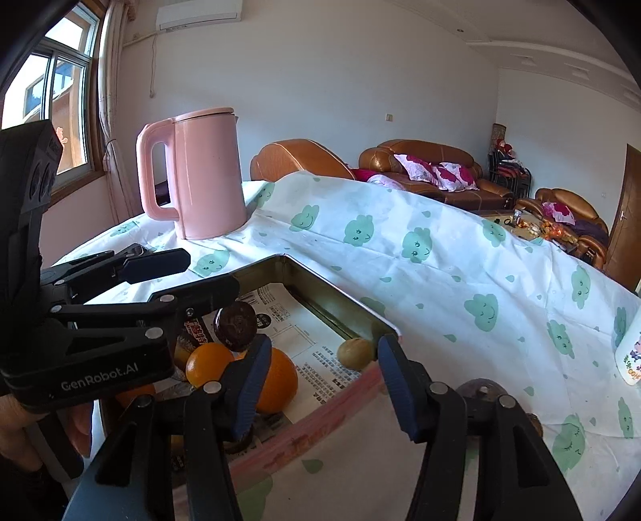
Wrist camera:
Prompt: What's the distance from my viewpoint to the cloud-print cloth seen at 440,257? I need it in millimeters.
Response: 315

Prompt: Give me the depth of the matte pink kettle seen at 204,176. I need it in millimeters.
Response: 332

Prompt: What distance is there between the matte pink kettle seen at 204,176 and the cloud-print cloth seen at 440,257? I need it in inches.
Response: 14.7

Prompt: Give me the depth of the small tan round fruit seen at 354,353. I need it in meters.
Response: 0.176

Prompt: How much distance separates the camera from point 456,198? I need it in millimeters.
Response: 2104

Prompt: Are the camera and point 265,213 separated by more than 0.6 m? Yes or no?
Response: no

